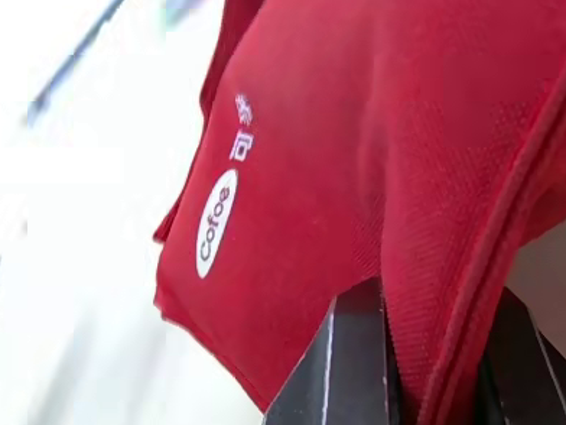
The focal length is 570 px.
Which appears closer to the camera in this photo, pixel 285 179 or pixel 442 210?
pixel 442 210

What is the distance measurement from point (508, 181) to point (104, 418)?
0.295m

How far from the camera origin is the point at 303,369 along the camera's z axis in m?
0.063

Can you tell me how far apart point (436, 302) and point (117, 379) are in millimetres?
283

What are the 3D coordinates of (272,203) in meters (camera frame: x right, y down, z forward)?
(-0.002, -0.002, 0.138)

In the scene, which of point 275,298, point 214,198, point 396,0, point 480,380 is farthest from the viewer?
point 214,198

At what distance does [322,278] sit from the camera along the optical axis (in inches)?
4.55

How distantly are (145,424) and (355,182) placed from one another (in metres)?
0.206

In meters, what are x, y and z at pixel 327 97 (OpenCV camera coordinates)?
(0.010, -0.024, 0.120)

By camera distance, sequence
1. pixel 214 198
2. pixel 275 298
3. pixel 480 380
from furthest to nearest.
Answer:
pixel 214 198 → pixel 275 298 → pixel 480 380

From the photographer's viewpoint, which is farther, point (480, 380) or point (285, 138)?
point (285, 138)

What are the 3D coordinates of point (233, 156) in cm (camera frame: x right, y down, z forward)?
(-1.3, -1.5, 16.2)

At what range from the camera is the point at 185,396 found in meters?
0.245

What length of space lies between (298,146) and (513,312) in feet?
0.240

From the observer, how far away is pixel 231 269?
149mm

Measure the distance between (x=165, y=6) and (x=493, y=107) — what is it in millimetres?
665

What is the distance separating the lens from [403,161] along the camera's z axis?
78 millimetres

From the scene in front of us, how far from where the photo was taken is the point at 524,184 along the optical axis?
2.36 inches

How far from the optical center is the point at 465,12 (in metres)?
0.078

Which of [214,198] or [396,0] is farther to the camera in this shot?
[214,198]

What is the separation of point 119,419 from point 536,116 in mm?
280

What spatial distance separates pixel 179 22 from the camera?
58.1 cm

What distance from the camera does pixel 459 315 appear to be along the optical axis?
59 millimetres
